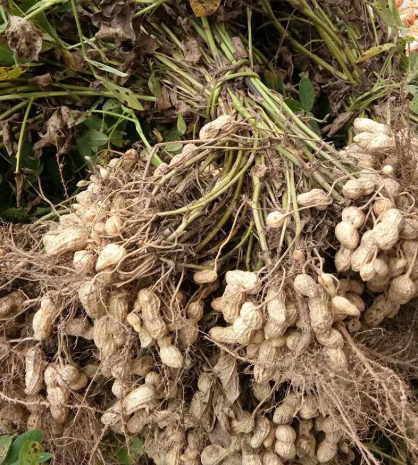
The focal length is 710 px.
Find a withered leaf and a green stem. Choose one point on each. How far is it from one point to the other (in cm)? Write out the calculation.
Withered leaf: at (228, 375), depth: about 55.1 cm
Green stem: at (22, 136), depth: about 63.6 cm
Difference in the image plane: about 26.8 cm
Depth difference = 63.6 - 55.1 = 8.5 cm
Straight-line distance = sqrt(difference in the image plane^2 + depth difference^2) = sqrt(26.8^2 + 8.5^2) = 28.1 cm
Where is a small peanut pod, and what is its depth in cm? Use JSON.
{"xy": [151, 313], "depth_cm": 52.8}
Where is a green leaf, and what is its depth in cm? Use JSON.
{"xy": [122, 93], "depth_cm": 62.7}
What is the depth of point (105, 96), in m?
0.67
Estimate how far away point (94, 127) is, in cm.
67.5
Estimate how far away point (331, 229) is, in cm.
54.7
